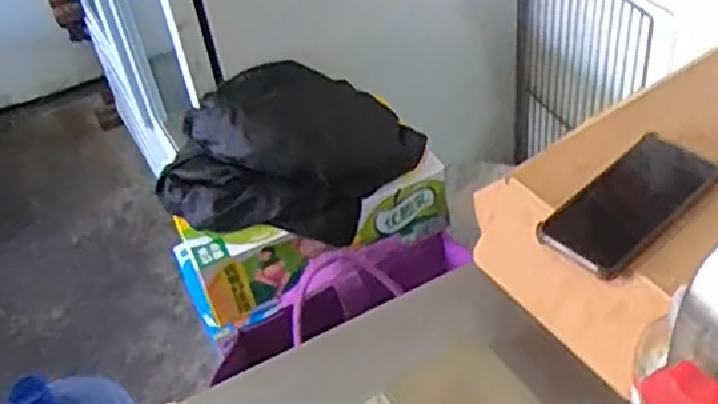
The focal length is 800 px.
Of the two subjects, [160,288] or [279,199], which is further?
[160,288]

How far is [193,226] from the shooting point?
1.051 metres

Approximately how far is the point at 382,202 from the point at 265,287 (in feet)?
0.623

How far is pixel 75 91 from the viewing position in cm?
246.4

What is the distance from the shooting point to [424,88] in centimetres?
138.6

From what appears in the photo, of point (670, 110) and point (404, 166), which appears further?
point (404, 166)

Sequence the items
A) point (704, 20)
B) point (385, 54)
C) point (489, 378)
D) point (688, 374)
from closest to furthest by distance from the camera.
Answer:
point (688, 374) → point (489, 378) → point (704, 20) → point (385, 54)

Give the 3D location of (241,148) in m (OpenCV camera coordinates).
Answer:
(-0.145, -0.066, 0.995)

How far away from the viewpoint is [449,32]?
132.2 centimetres

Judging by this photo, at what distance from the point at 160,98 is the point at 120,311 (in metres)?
0.516

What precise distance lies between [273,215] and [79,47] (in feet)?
5.007

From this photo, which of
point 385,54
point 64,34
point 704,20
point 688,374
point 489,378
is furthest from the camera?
point 64,34

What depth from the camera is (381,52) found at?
1311mm

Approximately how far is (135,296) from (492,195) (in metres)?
1.344

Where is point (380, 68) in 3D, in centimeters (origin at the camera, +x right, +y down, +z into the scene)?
(3.6, -22.3, 133.2)

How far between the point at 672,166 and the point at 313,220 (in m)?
0.455

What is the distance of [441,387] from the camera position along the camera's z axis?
2.174ft

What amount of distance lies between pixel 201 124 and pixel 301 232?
0.184 metres

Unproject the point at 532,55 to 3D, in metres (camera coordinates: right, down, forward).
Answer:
(0.297, -0.252, 1.362)

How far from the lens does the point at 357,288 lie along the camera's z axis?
3.294ft

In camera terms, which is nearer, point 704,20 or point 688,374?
point 688,374

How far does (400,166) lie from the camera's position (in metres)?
1.033

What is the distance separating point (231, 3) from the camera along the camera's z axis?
1.140 metres
